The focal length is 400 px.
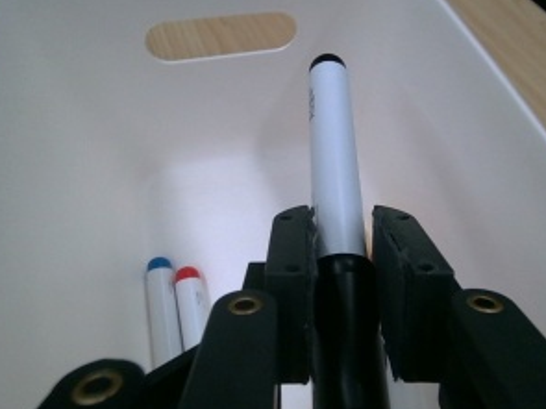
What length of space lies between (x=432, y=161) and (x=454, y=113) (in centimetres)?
3.4

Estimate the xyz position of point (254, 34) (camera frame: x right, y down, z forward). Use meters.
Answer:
(-0.017, -0.163, 0.389)

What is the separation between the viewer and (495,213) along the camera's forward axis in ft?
0.54

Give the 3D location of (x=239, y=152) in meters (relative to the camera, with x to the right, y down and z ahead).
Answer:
(-0.023, -0.037, 0.296)

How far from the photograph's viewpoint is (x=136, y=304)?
0.24m

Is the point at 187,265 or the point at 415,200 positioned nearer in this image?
the point at 415,200

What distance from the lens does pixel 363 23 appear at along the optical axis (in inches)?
8.67

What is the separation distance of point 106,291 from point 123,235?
4.9cm

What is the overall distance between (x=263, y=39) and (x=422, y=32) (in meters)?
0.23

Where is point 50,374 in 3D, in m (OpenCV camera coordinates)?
(-0.072, 0.056, 0.137)

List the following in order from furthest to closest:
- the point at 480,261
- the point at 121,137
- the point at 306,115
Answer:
the point at 306,115
the point at 121,137
the point at 480,261

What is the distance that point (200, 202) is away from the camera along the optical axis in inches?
11.08

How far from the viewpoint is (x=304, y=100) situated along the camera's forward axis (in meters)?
0.27

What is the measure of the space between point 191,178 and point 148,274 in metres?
0.08

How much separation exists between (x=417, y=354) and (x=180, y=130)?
0.762ft

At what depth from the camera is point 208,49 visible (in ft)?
1.24

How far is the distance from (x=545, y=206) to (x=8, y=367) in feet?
0.58

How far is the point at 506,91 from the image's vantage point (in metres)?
0.14

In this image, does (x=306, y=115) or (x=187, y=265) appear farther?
(x=306, y=115)

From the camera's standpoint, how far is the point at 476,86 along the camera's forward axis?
159 mm

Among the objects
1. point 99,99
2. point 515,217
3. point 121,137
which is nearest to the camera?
point 515,217

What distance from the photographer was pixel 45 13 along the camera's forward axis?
0.18 m
